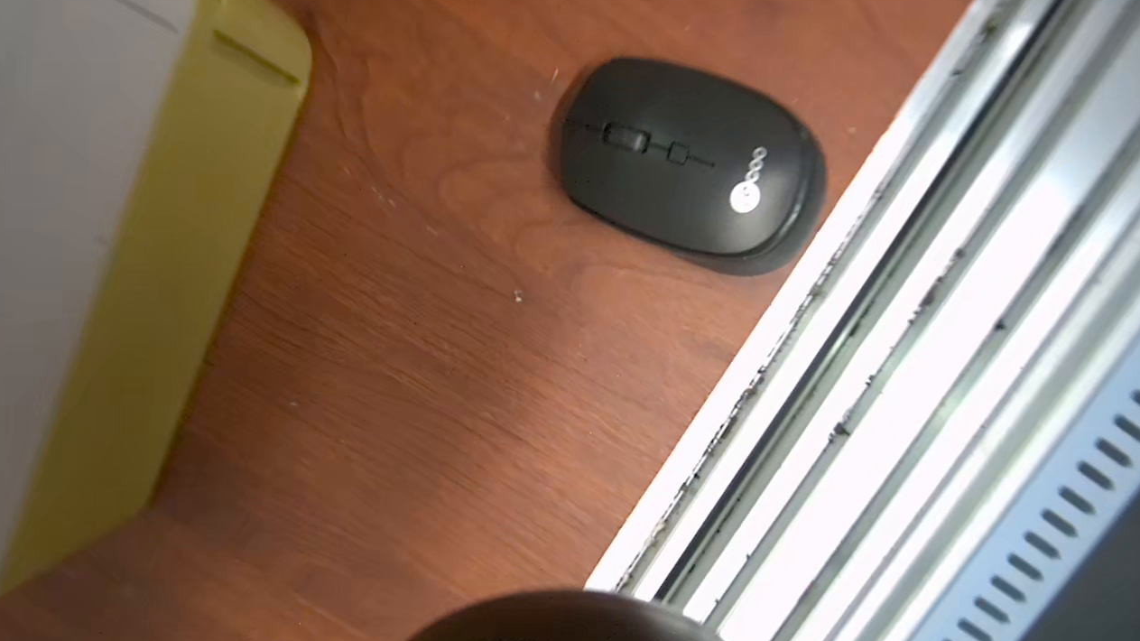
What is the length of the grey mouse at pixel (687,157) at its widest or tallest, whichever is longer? 0.099 m
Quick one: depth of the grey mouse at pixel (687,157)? 0.214 m
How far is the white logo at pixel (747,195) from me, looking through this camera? 0.212 m
